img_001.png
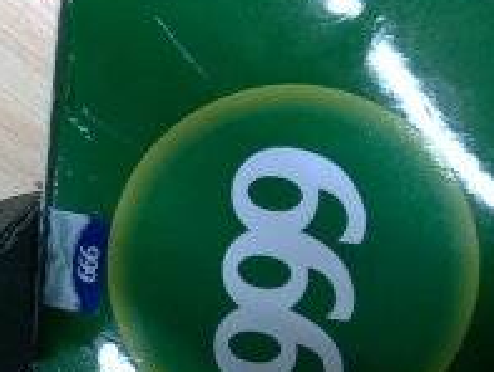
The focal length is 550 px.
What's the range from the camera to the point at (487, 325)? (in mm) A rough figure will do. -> 73
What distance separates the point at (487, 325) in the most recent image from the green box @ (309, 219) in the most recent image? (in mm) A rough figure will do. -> 28
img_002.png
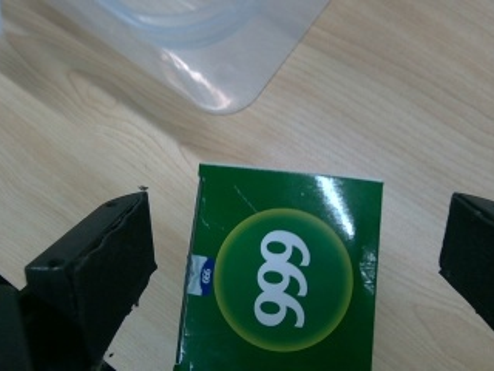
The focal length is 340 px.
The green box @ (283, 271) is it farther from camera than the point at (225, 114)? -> nope
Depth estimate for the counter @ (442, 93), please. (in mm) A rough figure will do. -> 210
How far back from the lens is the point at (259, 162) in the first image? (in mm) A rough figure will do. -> 69
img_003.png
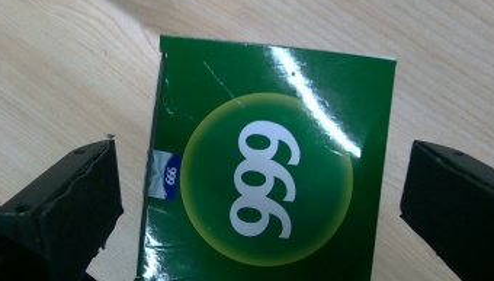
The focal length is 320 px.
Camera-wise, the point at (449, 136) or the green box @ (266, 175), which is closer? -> green box @ (266, 175)
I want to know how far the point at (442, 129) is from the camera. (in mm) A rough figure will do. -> 176
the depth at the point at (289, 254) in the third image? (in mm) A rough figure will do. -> 100
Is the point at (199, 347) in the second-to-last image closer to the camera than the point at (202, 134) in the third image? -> nope
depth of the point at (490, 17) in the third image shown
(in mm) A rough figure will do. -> 174
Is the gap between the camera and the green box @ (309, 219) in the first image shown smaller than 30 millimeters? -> nope
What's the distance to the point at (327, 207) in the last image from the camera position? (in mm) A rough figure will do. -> 99
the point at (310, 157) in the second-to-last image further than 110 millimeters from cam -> yep
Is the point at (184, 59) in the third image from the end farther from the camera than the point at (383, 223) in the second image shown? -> nope
